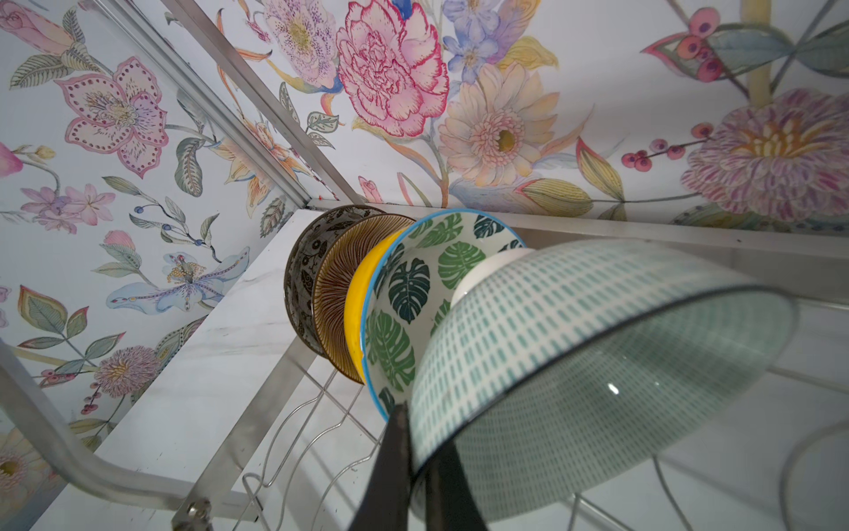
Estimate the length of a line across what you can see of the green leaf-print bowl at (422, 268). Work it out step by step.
Actual span ≈ 9.8 cm
Opposite edges: (364, 369), (482, 212)
Apparent span = √((482 − 364)² + (369 − 212)²) = 196 px
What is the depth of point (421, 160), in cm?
37.1
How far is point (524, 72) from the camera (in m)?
0.226
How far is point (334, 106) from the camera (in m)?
0.391
